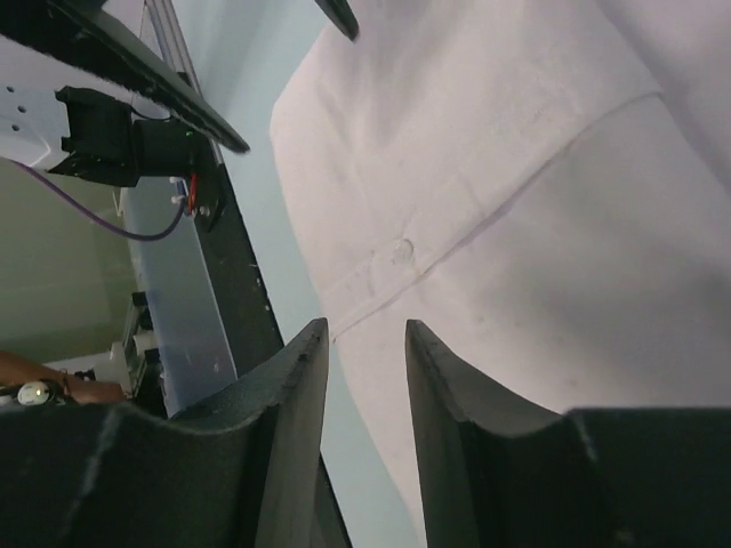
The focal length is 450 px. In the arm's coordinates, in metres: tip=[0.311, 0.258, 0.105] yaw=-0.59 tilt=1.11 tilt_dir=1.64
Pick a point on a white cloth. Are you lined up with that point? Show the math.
White cloth: at (496, 183)
Going straight down, the gripper lands at: (496, 304)
Gap right in the picture ≈ 0.002 m
Gap up in the picture ≈ 0.052 m
Picture right, in the arm's axes = (cos(yaw), sin(yaw)) = (cos(-0.59), sin(-0.59)) = (0.831, -0.556)
Picture up, in the arm's axes = (-sin(yaw), cos(yaw)) = (0.556, 0.831)
Move = gap right * picture right + gap up * picture up = 0.002 * (0.831, -0.556) + 0.052 * (0.556, 0.831) = (0.031, 0.042) m
New position = tip + move = (0.311, 0.258) + (0.031, 0.042) = (0.342, 0.300) m
Distance to move = sqrt(0.031^2 + 0.042^2) = 0.052 m
Lined up (within 0.02 m)? 0.052 >= 0.02, so no
